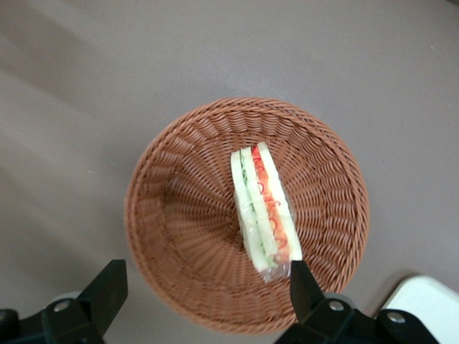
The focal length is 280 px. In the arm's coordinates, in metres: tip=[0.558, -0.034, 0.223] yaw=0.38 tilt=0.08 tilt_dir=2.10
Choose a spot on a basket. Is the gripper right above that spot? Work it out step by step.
Basket: pixel (182, 226)
Going straight down, the gripper lands at: (223, 202)
Error right in the picture ≈ -0.056 m
Error up in the picture ≈ -0.033 m
Picture right, in the arm's axes = (cos(yaw), sin(yaw)) = (cos(0.38), sin(0.38)) = (0.929, 0.371)
Picture up, in the arm's axes = (-sin(yaw), cos(yaw)) = (-0.371, 0.929)
Move = error right × picture right + error up × picture up = -0.056 × (0.929, 0.371) + (-0.033) × (-0.371, 0.929) = (-0.040, -0.051) m
Goal = tip + move = (0.558, -0.034) + (-0.040, -0.051) = (0.518, -0.085) m
Length of the move = √((-0.040)² + (-0.051)²) = 0.065 m
Lined up (within 0.02 m)? 0.065 ≥ 0.02, so no
